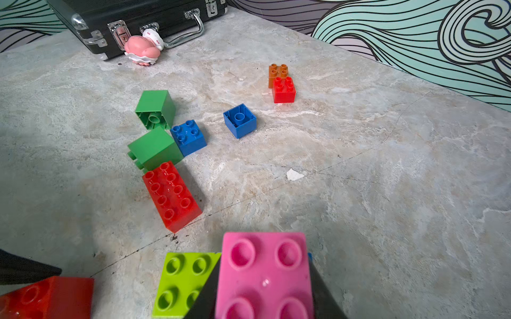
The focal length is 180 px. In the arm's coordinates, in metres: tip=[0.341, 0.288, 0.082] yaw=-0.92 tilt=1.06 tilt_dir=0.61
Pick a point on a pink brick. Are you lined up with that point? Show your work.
Pink brick: at (264, 273)
Spot straight below the gripper: (261, 260)
Offset right in the image ~ -0.001 m
Offset up in the image ~ -0.008 m
Image right, in the arm's axes = (cos(yaw), sin(yaw)) = (cos(-0.92), sin(-0.92)) = (0.606, -0.796)
Image up, in the arm's axes = (-sin(yaw), cos(yaw)) = (0.796, 0.606)
Move = offset right * image right + offset up * image up = -0.001 * (0.606, -0.796) + (-0.008) * (0.796, 0.606) = (-0.007, -0.004) m
Target = tip + move = (0.341, 0.288) + (-0.007, -0.004) = (0.334, 0.284) m
Distance to move = sqrt((-0.007)**2 + (-0.004)**2) = 0.008 m
Lined up (within 0.02 m)? 0.008 < 0.02, so yes
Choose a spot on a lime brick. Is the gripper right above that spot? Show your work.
Lime brick: at (181, 282)
Spot straight below the gripper: (261, 260)
Offset right in the image ~ -0.047 m
Offset up in the image ~ -0.009 m
Image right, in the arm's axes = (cos(yaw), sin(yaw)) = (cos(-0.92), sin(-0.92)) = (0.606, -0.796)
Image up, in the arm's axes = (-sin(yaw), cos(yaw)) = (0.796, 0.606)
Move = offset right * image right + offset up * image up = -0.047 * (0.606, -0.796) + (-0.009) * (0.796, 0.606) = (-0.036, 0.032) m
Target = tip + move = (0.341, 0.288) + (-0.036, 0.032) = (0.305, 0.320) m
Distance to move = sqrt((-0.036)**2 + 0.032**2) = 0.048 m
Lined up (within 0.02 m)? 0.048 >= 0.02, so no
